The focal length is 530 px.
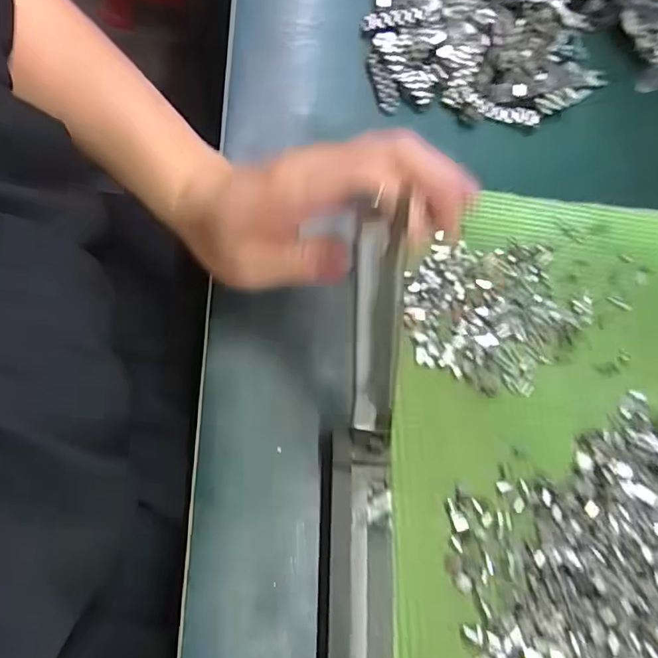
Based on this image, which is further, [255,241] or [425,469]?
[425,469]

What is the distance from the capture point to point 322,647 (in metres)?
0.282

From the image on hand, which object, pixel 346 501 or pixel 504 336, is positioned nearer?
pixel 346 501

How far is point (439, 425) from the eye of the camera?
321 millimetres

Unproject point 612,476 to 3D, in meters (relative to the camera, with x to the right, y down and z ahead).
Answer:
(0.148, 0.077, 0.331)

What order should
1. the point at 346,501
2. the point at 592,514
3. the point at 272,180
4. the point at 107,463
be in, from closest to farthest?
1. the point at 107,463
2. the point at 272,180
3. the point at 346,501
4. the point at 592,514

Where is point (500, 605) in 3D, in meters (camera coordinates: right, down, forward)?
(0.081, 0.136, 0.303)

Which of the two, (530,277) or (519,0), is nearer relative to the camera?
(530,277)

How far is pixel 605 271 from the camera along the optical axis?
1.201ft

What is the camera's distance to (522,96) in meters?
0.388

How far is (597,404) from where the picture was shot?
1.128ft

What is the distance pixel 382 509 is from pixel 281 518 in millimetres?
54

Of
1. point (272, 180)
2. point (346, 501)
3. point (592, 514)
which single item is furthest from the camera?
point (592, 514)

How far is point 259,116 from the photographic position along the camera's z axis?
14.23 inches

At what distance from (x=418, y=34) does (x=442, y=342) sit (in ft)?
0.706

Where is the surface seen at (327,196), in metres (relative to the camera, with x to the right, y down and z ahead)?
(-0.002, -0.053, 0.208)

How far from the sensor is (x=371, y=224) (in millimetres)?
204

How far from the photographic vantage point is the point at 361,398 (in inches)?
10.33

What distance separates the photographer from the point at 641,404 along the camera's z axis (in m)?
0.347

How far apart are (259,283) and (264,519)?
0.438 feet

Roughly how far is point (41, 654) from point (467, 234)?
0.299m

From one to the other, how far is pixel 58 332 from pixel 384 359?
139 millimetres

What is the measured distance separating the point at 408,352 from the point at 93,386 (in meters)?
0.186
